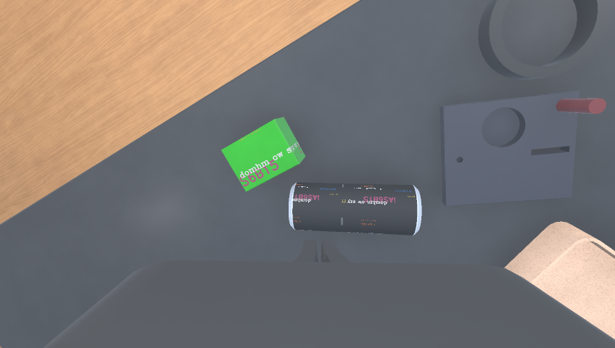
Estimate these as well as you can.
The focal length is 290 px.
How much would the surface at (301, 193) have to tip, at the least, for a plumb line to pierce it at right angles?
51 deg

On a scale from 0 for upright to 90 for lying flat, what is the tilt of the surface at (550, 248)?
0 deg

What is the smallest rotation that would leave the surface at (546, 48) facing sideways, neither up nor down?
90 deg

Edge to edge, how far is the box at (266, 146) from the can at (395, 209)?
1.9 cm

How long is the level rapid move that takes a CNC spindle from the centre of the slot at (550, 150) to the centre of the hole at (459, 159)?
8.5 cm

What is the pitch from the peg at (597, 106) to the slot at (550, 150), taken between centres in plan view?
4.4 cm

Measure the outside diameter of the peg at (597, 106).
1.3 cm

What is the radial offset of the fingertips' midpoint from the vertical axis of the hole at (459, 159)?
13.2 cm

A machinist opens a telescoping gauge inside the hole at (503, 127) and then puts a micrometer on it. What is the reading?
4.0 cm

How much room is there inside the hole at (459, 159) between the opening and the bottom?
0.6 cm

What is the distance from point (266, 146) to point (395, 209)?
14.4 cm

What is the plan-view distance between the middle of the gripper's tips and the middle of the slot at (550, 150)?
21.7 cm

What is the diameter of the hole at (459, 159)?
0.6 cm

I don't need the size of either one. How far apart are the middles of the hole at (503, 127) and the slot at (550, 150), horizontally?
5.2 cm

